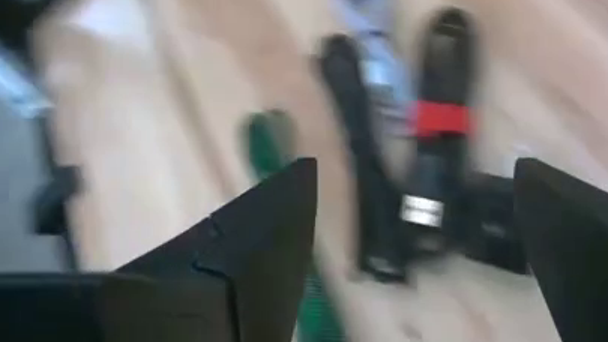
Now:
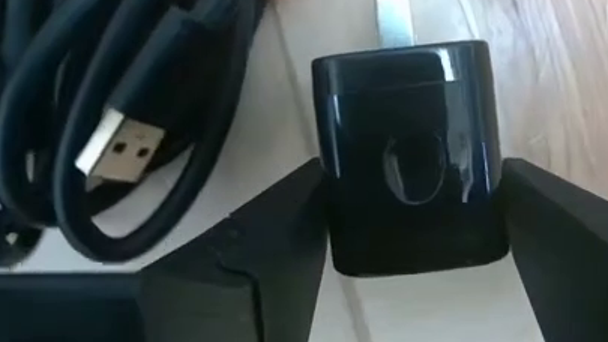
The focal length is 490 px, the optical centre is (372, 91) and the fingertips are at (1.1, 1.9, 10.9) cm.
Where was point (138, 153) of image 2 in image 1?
[437, 215]
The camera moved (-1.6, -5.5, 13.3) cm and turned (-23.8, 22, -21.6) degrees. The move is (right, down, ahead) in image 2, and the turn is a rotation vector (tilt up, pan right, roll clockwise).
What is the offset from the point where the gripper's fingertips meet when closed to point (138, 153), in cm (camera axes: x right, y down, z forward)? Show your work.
In image 1: (437, 215)
Lens distortion: small
Corrected for the turn = (437, 215) rotated by (23.8, -22, 21.6) degrees = (236, -10)
Shift in y = -10 − 153 = -163 px
Pixels from centre = -10 − 91 = -101 px
Depth = (focal length × move down − pixels from centre × move ahead) / shift = (490 × (-5.5) − (-101) × 13.3) / (-163) = (-2695 − (-1343.3)) / (-163) = -1351.7 / (-163) = 8.3 cm
Right of the camera = (x − centre x) × depth / focal length = (138 − 372) × 8.3 / 490 = -4.0 cm
Down from the camera = (y − centre y) × depth / focal length = (153 − 91) × 8.3 / 490 = 1.1 cm
Offset = (right, down, depth) − fingertips = (-4.0, 1.1, 8.3) − (1.1, 1.9, 10.9) = (-5.1, -0.8, -2.6) cm
Between the fingers? no
